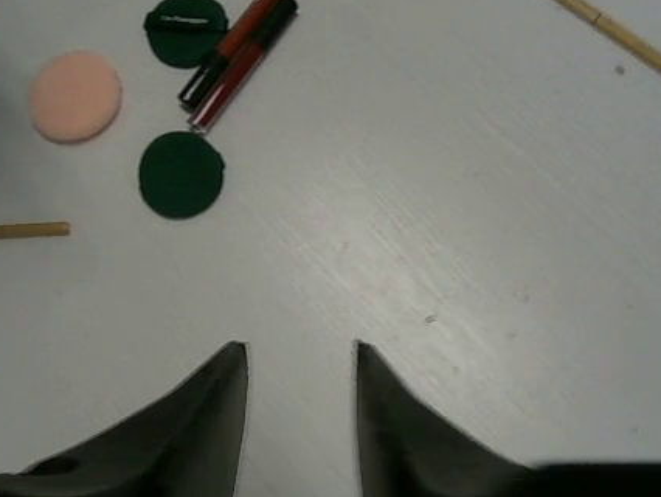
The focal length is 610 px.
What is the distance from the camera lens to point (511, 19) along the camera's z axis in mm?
394

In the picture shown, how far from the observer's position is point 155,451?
0.264 ft

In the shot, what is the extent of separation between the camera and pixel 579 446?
32.4cm

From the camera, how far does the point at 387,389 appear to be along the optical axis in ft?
0.367

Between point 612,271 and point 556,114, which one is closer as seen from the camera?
point 612,271

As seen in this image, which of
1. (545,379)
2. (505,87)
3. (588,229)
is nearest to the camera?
(545,379)

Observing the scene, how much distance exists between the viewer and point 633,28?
0.389 m

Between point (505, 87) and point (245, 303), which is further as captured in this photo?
point (505, 87)

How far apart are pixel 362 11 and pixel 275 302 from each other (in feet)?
0.643

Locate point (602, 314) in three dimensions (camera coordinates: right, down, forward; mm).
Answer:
(155, 38, 343)

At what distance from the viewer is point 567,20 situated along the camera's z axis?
1.287ft

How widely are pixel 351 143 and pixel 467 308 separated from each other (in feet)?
0.398

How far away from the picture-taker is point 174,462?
0.087 metres

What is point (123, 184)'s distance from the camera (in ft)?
1.230

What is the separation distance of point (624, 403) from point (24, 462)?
0.337 m

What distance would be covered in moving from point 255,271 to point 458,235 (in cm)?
12.1

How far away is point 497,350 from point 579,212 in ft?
0.317

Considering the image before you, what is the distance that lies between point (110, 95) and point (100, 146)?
0.109 ft

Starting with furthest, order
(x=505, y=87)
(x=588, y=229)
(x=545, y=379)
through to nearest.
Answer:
1. (x=505, y=87)
2. (x=588, y=229)
3. (x=545, y=379)

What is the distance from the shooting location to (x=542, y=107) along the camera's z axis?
378mm

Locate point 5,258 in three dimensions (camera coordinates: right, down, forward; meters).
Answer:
(-0.197, 0.006, 0.365)

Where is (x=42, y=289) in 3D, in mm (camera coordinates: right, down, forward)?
(-172, 25, 359)

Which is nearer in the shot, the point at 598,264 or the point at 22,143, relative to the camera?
the point at 598,264
